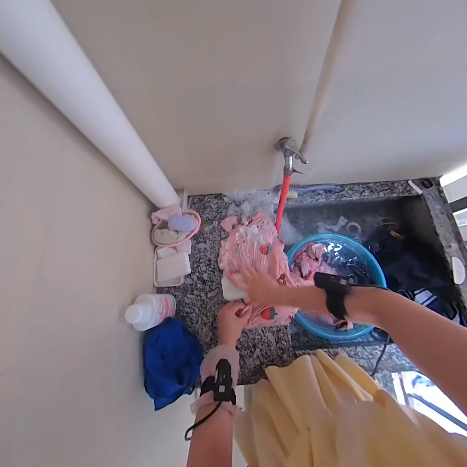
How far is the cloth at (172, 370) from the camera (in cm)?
52.4
